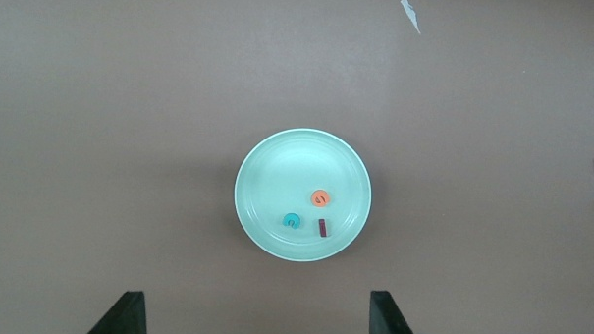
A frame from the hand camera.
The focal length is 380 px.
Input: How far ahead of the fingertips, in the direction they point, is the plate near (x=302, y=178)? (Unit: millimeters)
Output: 401 mm.
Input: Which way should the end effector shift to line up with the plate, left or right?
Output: Right, as far as I can tell.
